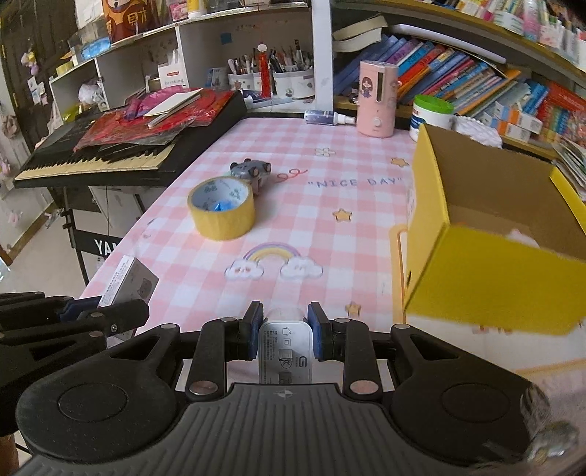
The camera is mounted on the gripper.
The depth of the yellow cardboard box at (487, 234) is 6.1 in.
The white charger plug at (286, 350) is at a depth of 4.1 in.
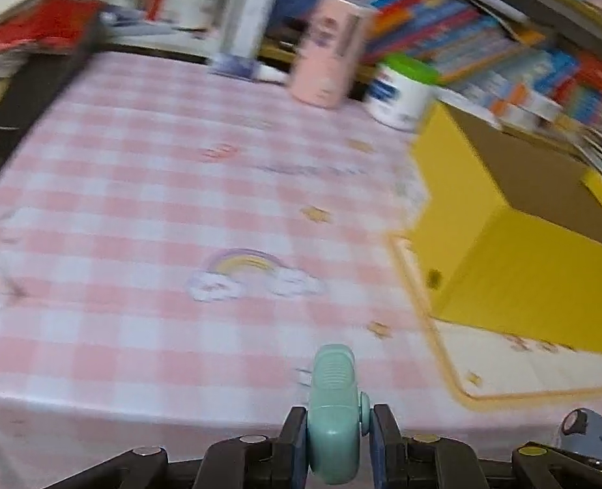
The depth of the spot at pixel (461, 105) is 29.8 in.
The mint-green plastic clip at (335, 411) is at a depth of 4.7 in.
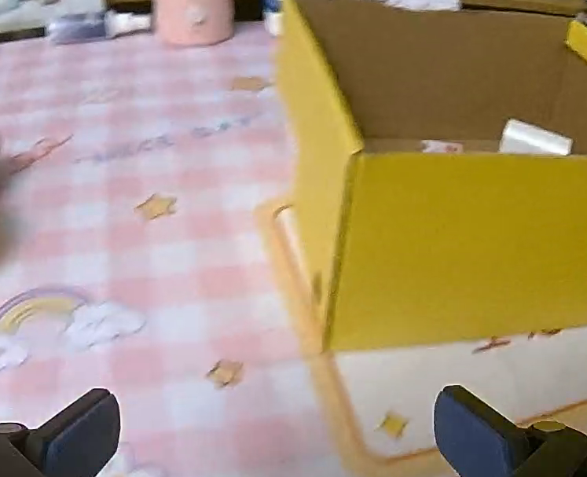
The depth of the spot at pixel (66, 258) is 13.2 in.
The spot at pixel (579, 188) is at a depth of 9.6 in.
